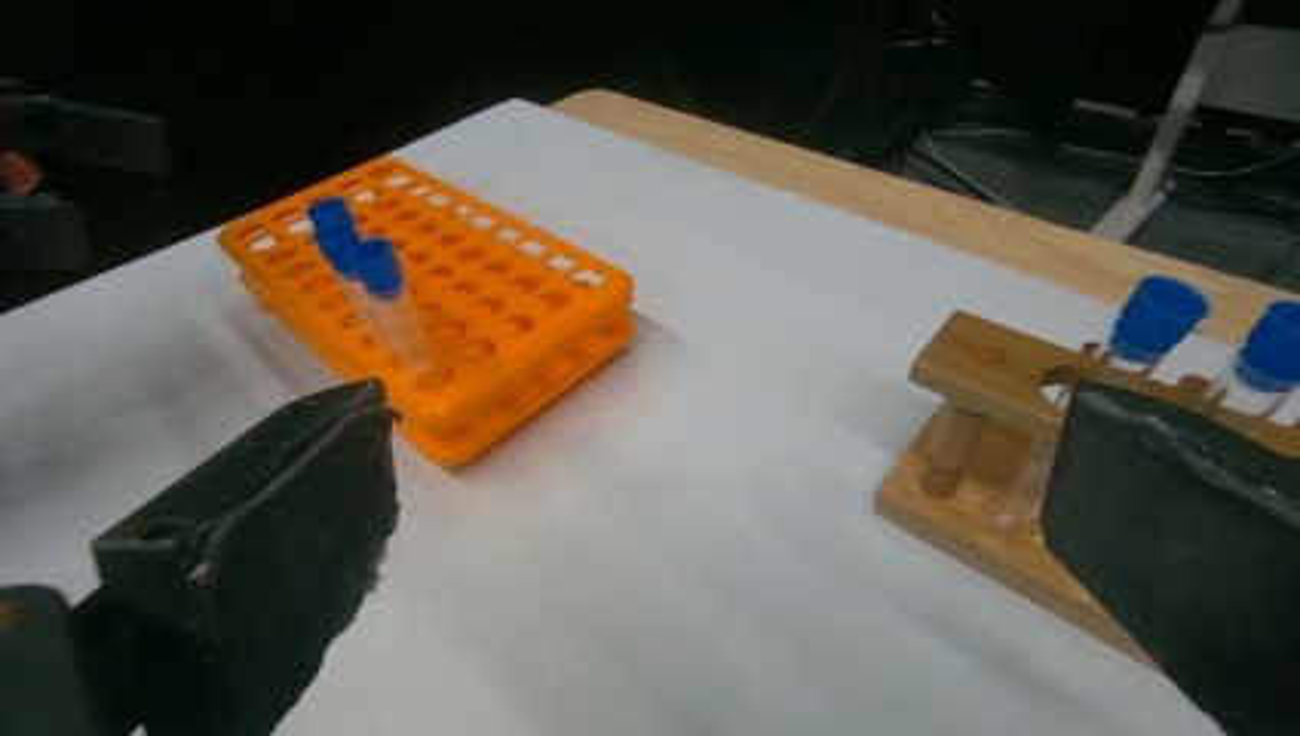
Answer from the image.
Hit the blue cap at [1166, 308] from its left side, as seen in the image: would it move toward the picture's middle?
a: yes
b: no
b: no

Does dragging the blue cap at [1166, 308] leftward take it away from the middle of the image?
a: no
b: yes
a: no

